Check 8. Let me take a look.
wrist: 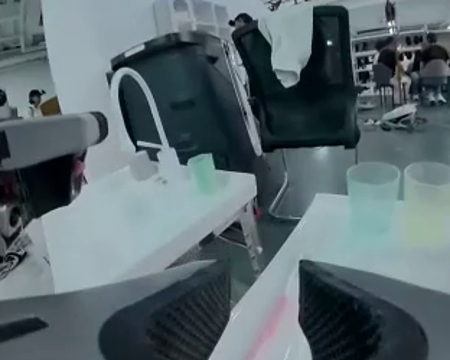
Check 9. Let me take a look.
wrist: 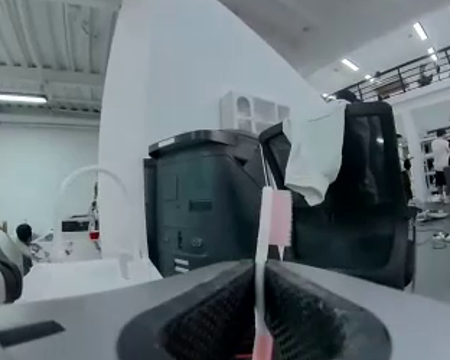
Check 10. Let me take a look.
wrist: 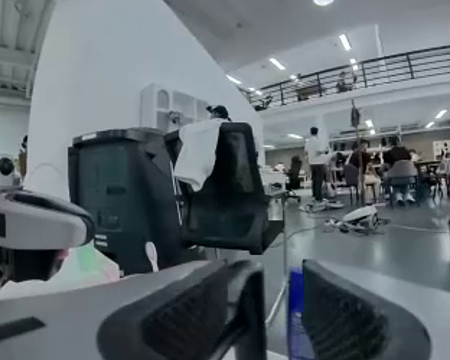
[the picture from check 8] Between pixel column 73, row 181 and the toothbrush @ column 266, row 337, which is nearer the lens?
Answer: Pixel column 73, row 181
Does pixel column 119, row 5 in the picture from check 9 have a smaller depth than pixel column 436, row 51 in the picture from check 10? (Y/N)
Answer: Y
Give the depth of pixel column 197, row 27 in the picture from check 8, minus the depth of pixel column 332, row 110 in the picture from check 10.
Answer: -2.917 m
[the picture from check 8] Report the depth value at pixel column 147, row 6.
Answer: About 1.815 m
